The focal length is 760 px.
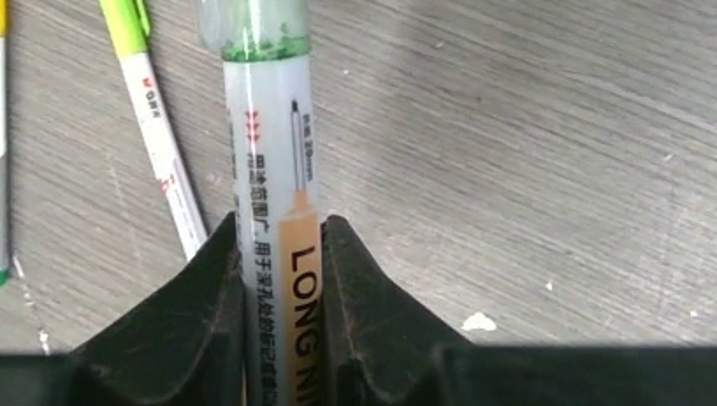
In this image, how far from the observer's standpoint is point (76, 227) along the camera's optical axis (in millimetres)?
293

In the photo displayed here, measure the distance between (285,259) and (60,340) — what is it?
0.758ft

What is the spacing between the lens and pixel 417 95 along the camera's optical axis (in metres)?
0.257

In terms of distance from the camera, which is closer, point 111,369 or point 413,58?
point 111,369

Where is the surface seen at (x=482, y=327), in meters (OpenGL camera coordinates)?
(0.042, -0.042, -0.270)

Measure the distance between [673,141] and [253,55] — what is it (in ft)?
0.585

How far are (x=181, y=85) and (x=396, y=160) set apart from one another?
0.083 m

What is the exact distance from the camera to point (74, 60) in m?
0.278

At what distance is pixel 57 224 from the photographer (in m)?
0.294

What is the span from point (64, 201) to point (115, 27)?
0.075 metres

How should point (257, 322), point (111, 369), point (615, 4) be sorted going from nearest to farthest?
1. point (111, 369)
2. point (257, 322)
3. point (615, 4)

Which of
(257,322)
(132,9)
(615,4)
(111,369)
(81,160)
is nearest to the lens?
(111,369)

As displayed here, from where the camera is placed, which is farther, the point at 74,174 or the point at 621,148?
the point at 74,174

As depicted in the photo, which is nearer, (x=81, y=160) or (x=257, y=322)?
(x=257, y=322)

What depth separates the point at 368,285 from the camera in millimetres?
105

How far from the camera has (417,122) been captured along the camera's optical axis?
259mm

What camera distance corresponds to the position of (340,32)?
258 millimetres

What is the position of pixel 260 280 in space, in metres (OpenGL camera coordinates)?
(-0.014, -0.011, -0.107)

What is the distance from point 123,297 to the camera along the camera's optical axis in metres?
0.295

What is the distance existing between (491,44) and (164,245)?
0.141m

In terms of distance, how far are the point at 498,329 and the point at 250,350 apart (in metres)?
0.175

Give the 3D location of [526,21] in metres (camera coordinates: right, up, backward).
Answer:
(0.054, 0.059, -0.246)

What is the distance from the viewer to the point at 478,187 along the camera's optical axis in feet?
0.853
